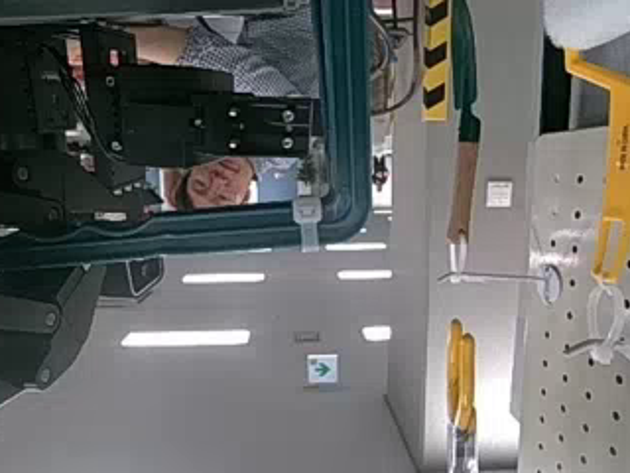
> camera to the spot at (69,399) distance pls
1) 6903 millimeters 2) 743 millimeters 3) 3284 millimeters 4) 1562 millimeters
3
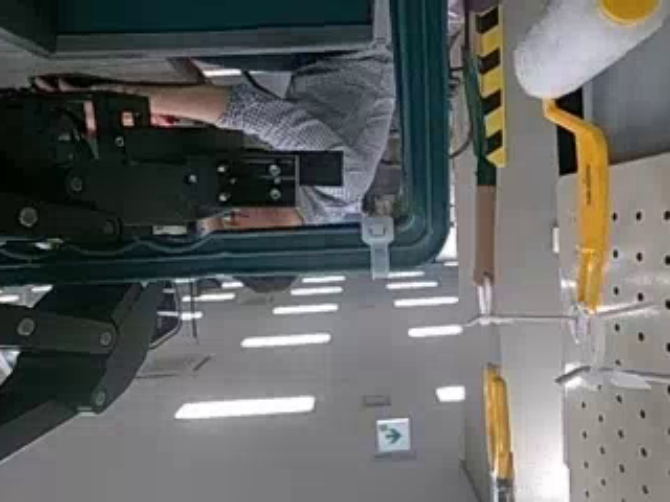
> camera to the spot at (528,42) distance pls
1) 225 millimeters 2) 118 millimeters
1
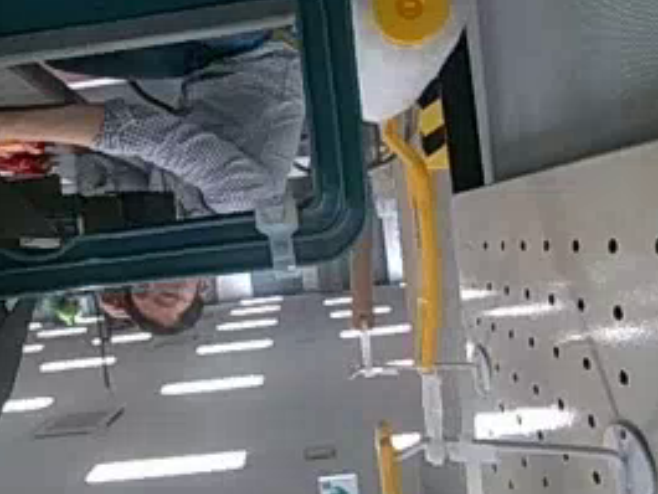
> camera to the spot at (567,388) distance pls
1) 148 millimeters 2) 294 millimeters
2
